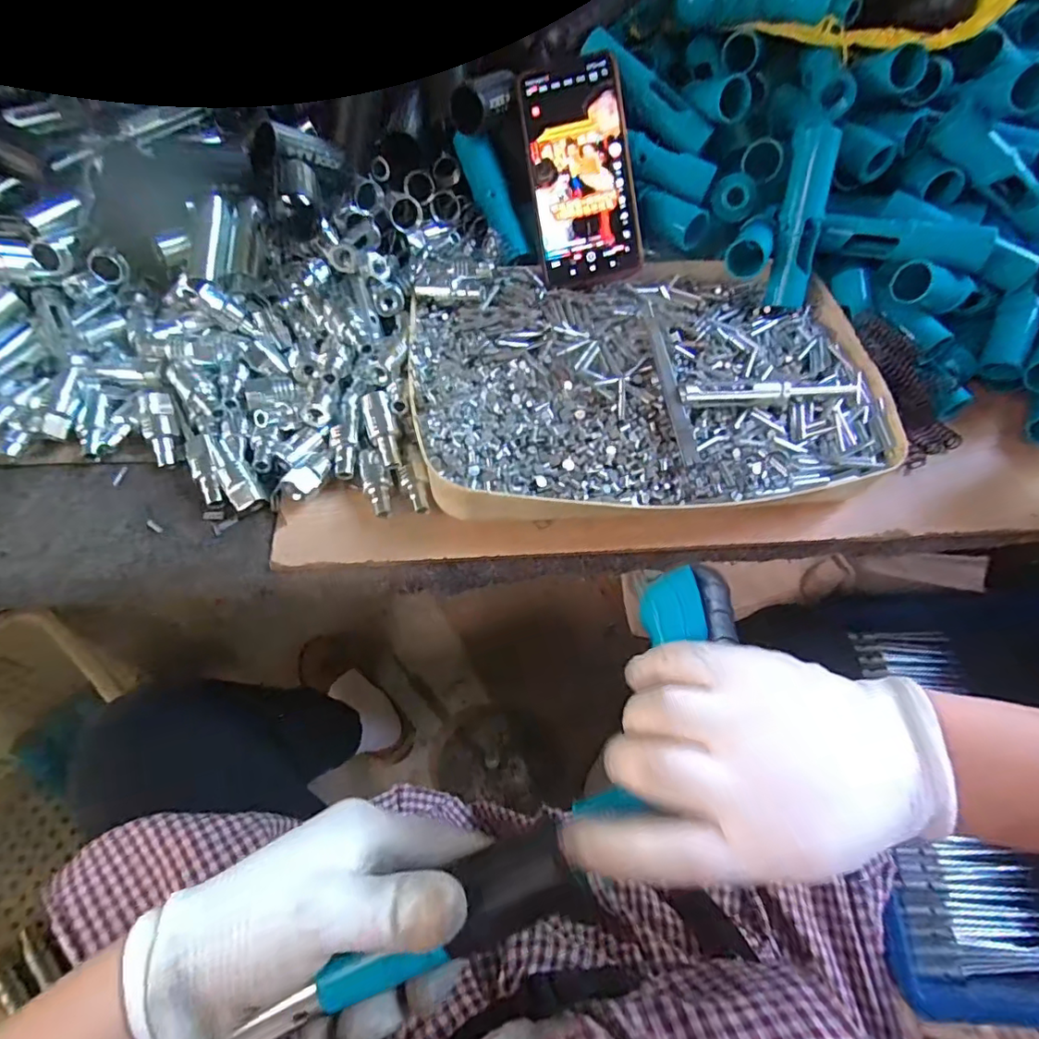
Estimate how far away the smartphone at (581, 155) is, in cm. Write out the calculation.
Edges: (564, 62), (595, 282)
Real size across the view ≈ 17.1 cm
Size in the image = √((595 - 564)² + (282 - 62)²) = 222 px
Focal length ≈ 550 px
Distance = focal length · real size / size in the image = 550 · 17.1 / 222 = 42.4 cm
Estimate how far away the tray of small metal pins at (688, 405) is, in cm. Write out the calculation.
Edges: (407, 389), (891, 392)
Real size across the view ≈ 36.1 cm
Size in the image = √((891 - 407)² + (392 - 389)²) = 484 px
Distance = focal length · real size / size in the image = 550 · 36.1 / 484 = 41.0 cm
